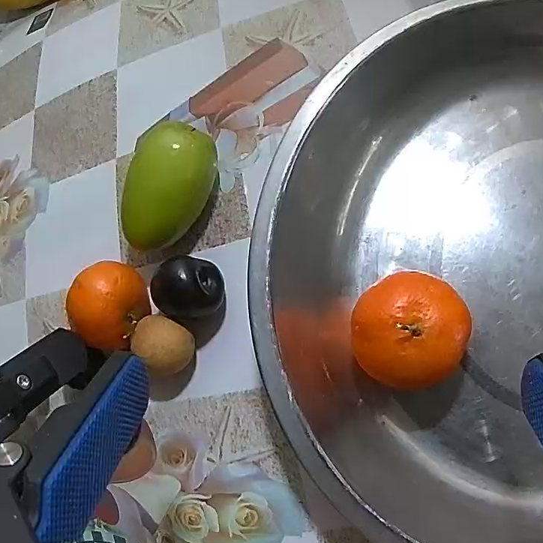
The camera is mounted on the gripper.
Were the photo reflected across its horizontal midline, where would the smooth oval green mango near (173,166) end up, left or right?

left

If the screen darkens row by row starting at the bottom, which of the smooth oval green mango near (173,166) or the orange near (410,325) goes dark first?

the orange

Would the centre of the photo get closer to the smooth oval green mango near (173,166) if the smooth oval green mango near (173,166) were nudged slightly leftward?

no

Would lifting the orange near (410,325) straight up in the picture leave it on the right side of the image?

yes

